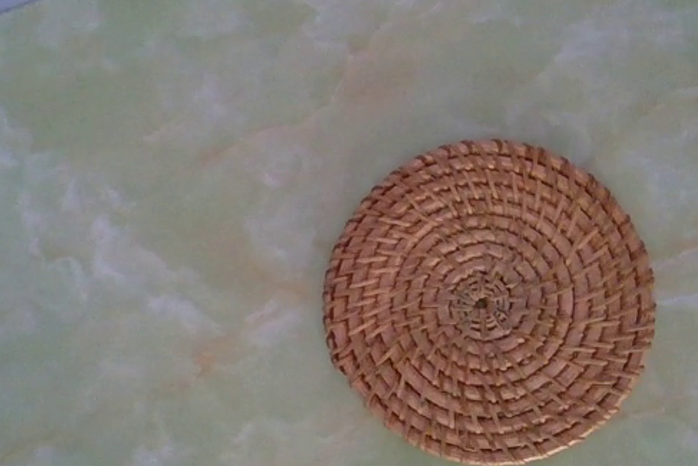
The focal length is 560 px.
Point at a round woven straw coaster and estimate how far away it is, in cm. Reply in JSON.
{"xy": [489, 278], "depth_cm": 18.5}
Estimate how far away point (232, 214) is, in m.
0.202
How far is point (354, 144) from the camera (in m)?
0.199
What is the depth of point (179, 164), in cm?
20.7
